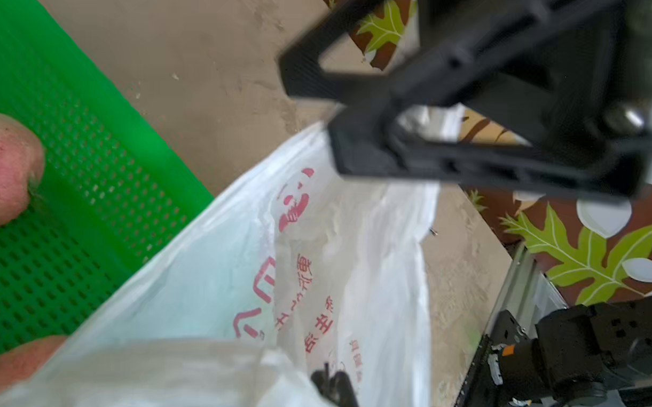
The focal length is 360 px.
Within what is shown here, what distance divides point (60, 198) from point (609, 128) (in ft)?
1.105

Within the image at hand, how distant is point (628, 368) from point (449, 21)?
0.431 m

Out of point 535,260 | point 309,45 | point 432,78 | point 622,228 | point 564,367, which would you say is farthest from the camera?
point 535,260

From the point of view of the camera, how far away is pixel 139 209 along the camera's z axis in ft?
0.851

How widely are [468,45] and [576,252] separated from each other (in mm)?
746

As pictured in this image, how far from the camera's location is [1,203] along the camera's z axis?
22.4cm

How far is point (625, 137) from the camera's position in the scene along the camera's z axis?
0.266 ft

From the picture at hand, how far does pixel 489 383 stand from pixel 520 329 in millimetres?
133

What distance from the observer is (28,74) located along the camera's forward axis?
0.832ft

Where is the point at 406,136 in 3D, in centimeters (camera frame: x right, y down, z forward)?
(1.9, -1.5, 8.3)

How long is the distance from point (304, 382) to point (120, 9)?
0.466 metres

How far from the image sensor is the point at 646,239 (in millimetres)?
585

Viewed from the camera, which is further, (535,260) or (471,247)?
(535,260)

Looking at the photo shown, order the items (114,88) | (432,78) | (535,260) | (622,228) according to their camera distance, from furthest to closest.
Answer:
(535,260) → (622,228) → (114,88) → (432,78)

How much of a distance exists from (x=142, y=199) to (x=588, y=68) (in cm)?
25.9

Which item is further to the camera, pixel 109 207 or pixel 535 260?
pixel 535 260

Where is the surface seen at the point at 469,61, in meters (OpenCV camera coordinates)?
(0.030, -0.028, 0.072)

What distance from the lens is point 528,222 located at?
69.9cm

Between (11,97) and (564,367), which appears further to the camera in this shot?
(564,367)

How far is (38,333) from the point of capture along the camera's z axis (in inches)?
9.51

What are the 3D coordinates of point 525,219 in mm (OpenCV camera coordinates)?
(394, 29, 702)

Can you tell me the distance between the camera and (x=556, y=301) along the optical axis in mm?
679

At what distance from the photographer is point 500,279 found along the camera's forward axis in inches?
23.95
